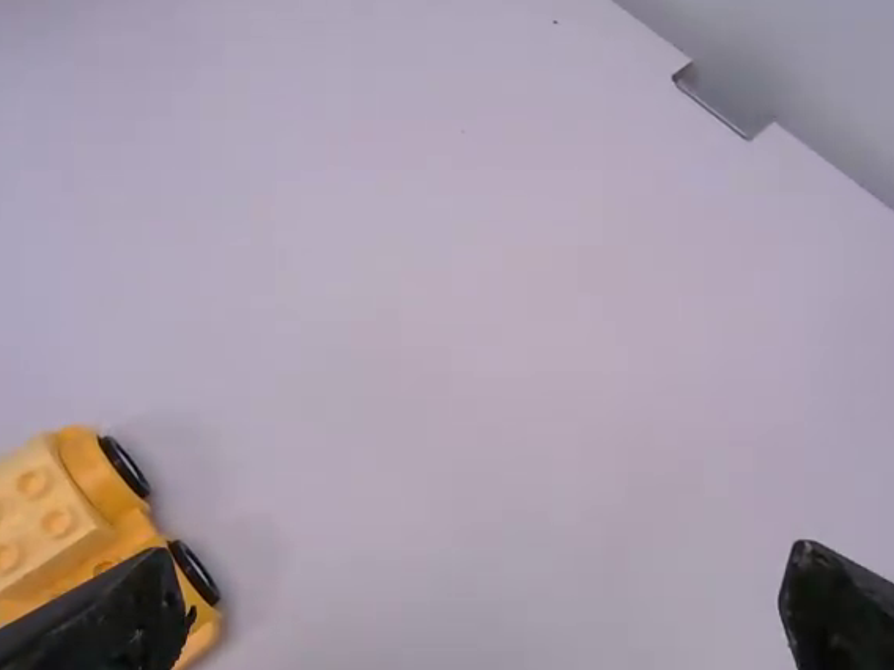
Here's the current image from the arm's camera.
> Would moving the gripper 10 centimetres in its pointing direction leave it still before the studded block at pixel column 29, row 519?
no
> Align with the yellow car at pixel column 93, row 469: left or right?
left
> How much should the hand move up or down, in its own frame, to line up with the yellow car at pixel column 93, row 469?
5.2 centimetres down
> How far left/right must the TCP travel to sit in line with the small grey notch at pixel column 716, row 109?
14.5 centimetres right
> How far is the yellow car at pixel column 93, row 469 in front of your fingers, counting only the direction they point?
about 9.7 centimetres
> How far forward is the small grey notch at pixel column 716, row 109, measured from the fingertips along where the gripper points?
about 33.9 centimetres
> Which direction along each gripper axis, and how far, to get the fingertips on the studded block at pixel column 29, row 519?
14.0 centimetres left; 5.6 centimetres down; 7.7 centimetres forward
